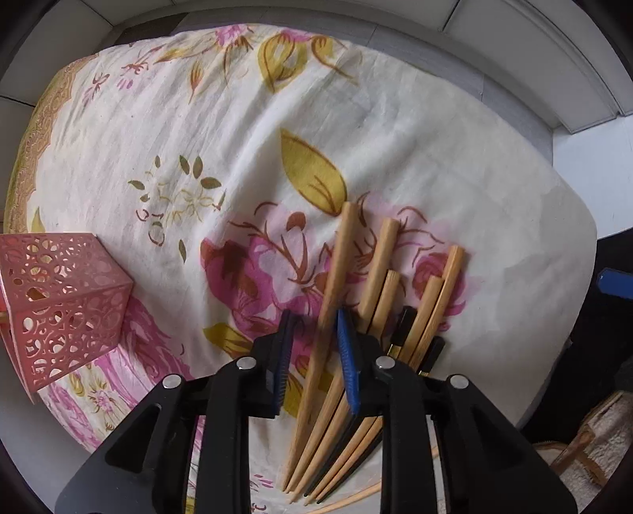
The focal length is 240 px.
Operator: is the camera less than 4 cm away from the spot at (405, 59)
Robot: no
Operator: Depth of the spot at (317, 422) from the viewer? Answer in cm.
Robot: 12.8 cm
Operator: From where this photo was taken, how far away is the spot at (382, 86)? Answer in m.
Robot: 0.110 m
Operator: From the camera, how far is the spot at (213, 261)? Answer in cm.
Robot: 12.0 cm
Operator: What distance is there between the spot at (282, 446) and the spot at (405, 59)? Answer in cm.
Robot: 27.5 cm
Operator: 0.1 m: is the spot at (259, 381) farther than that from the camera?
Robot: no
